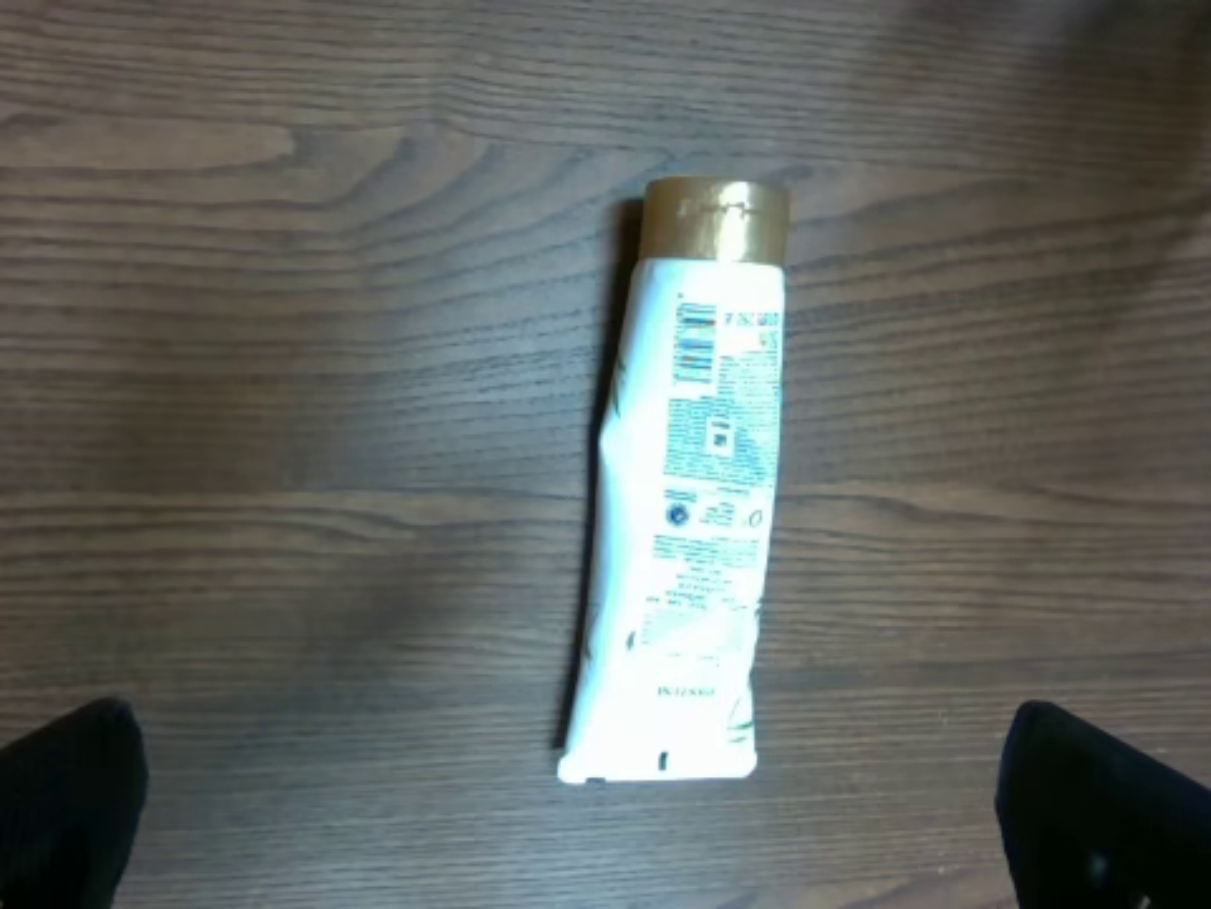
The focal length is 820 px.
Operator: How long do you think the tube at pixel x=659, y=728 is?
(a) 20.5 cm (b) 48.2 cm (c) 31.4 cm (d) 74.0 cm
Robot: (a) 20.5 cm
Operator: Give your best guess for how wide the tube at pixel x=659, y=728 is.
(a) 52.8 cm (b) 25.3 cm (c) 5.8 cm (d) 12.1 cm
Robot: (c) 5.8 cm
